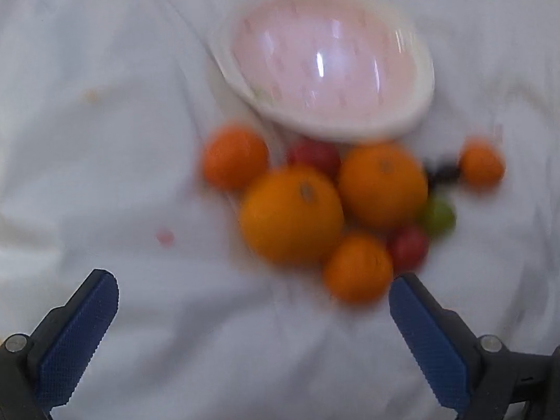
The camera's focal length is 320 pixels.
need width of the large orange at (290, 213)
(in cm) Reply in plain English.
The large orange at (290, 213) has a width of 6.3 cm.
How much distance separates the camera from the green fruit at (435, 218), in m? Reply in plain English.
Looking through the camera, the green fruit at (435, 218) is about 0.200 m away.
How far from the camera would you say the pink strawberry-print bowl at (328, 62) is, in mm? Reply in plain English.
The pink strawberry-print bowl at (328, 62) is at a depth of 291 mm.
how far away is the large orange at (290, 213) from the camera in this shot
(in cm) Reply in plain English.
The estimated depth of the large orange at (290, 213) from the camera is 18.2 cm.
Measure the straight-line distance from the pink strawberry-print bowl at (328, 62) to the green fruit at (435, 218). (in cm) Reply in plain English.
Taking depth into account, the pink strawberry-print bowl at (328, 62) and the green fruit at (435, 218) are 17.6 cm apart.
